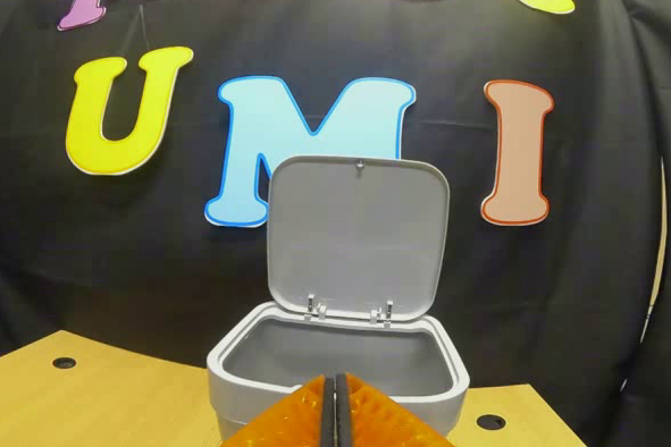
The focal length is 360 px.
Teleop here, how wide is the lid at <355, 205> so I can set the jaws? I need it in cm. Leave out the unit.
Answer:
18.7
